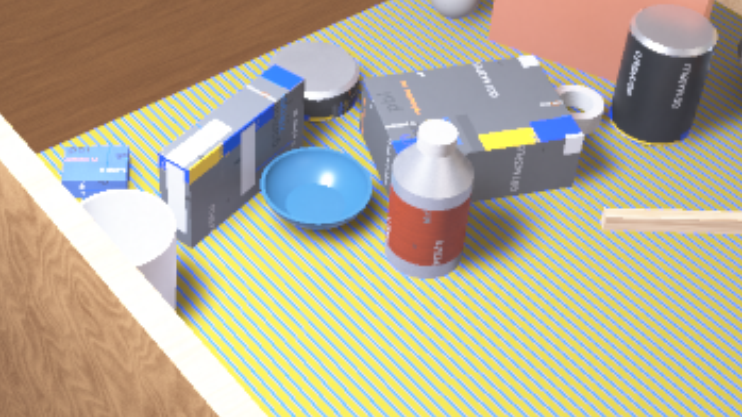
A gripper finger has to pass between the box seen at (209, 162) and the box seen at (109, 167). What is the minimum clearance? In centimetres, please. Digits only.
5
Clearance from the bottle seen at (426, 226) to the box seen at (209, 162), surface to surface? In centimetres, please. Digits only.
12
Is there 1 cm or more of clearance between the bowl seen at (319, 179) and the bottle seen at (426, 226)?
Yes.
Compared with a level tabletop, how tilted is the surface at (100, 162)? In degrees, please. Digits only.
0
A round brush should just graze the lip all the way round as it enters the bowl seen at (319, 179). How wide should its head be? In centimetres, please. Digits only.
9
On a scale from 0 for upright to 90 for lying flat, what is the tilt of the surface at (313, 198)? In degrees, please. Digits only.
90
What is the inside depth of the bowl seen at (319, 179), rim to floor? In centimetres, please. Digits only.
2
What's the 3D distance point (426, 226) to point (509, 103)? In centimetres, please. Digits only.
17
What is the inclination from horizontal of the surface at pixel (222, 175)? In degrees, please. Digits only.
90
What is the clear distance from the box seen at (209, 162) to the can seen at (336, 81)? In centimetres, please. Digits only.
3
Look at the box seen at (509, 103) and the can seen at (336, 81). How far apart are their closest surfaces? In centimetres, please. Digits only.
2
